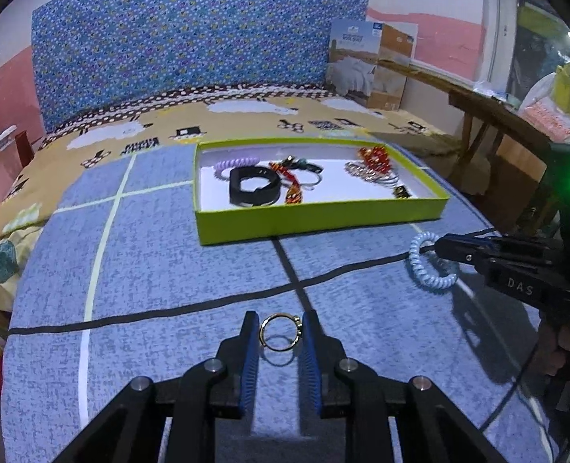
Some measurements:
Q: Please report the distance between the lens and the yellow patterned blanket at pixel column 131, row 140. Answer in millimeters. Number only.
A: 556
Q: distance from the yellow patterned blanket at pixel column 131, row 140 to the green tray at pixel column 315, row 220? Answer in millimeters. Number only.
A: 624
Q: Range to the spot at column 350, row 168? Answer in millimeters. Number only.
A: 313
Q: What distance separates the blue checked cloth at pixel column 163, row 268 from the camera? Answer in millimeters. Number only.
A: 168
